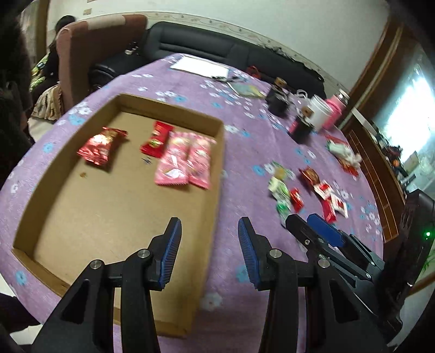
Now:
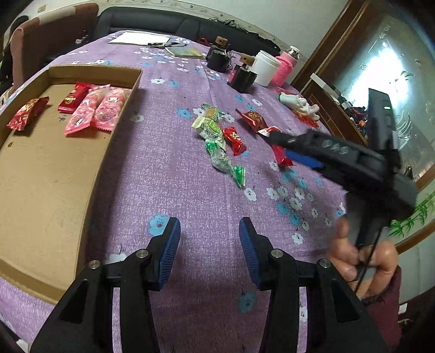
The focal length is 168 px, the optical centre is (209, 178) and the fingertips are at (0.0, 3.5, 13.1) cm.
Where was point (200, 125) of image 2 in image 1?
[274, 187]
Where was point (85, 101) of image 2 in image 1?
[174, 150]
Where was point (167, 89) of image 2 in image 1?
[241, 141]
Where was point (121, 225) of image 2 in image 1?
[216, 272]
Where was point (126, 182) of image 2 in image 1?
[219, 236]
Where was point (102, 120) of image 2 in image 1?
[194, 174]
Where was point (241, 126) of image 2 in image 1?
[300, 182]
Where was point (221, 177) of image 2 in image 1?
[286, 234]
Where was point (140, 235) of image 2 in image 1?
[231, 279]
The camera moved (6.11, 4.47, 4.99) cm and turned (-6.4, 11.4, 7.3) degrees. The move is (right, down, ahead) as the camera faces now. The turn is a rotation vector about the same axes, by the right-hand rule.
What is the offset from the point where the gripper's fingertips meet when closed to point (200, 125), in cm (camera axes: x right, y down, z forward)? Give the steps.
Match in image 1: (274, 187)
Lens distortion: too large to triangulate
Depth by eye ≈ 20.2 cm
Right of the camera ≈ -1.1 cm
Down from the camera ≈ -6.7 cm
Offset = (right, down, depth) - fingertips = (-1.1, -6.7, 20.2) - (0.0, 3.5, 13.1) = (-1.1, -10.2, 7.1) cm
Between the fingers? no
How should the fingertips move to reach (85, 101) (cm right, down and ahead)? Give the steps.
Match in image 1: (174, 150)
Lens distortion: too large to triangulate
Depth by eye ≈ 15.2 cm
Right of the camera ≈ -15.7 cm
Down from the camera ≈ -9.7 cm
Offset = (right, down, depth) - fingertips = (-15.7, -9.7, 15.2) - (0.0, 3.5, 13.1) = (-15.7, -13.2, 2.1) cm
Between the fingers? no
